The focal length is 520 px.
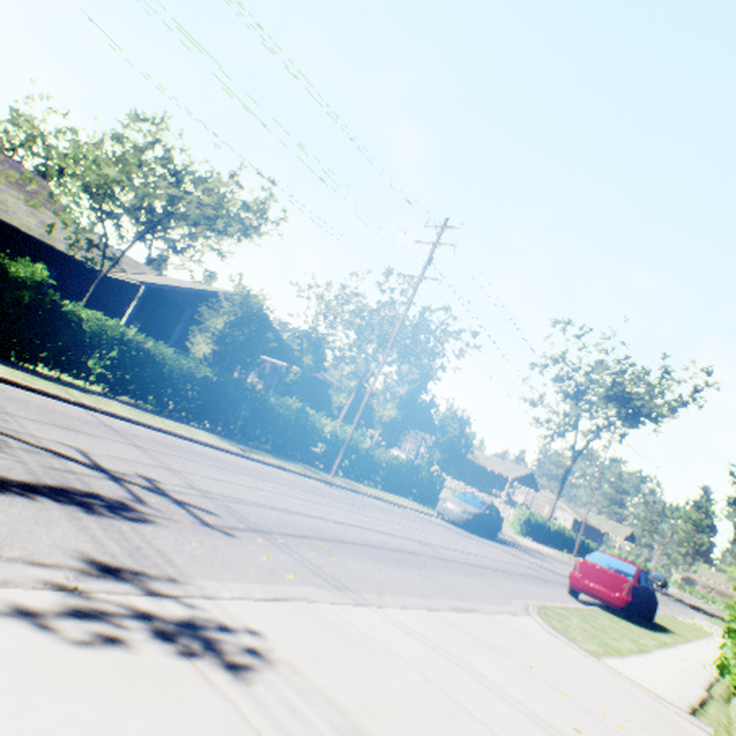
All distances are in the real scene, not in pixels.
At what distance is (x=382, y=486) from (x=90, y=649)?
24.6 meters

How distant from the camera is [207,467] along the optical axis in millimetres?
11400

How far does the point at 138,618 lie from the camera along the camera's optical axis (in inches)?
150

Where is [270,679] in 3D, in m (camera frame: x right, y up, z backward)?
(-0.60, -1.98, -3.58)

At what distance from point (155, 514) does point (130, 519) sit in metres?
0.56

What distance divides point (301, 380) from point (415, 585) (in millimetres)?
36679

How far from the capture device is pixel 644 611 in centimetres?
1582

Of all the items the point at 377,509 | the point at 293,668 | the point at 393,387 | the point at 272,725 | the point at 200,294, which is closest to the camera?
the point at 272,725

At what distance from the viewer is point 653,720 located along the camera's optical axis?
20.7 feet

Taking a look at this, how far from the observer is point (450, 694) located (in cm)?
453

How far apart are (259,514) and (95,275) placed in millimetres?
24983

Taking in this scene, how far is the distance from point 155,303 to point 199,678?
31.0 m

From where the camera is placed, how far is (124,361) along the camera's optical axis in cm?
1642

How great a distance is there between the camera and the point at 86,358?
15.7m

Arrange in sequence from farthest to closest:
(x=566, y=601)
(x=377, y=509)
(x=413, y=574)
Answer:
(x=377, y=509) > (x=566, y=601) > (x=413, y=574)

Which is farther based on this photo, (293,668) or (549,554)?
(549,554)

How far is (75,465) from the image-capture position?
7183 millimetres

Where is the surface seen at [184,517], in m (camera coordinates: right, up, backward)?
(-2.20, -1.81, -6.83)

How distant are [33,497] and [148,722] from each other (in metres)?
3.35

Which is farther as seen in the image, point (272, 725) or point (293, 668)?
point (293, 668)

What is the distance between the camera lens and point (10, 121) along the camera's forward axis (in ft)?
225

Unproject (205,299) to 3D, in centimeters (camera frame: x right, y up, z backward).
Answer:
(-837, 368, -2828)

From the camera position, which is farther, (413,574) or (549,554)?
(549,554)
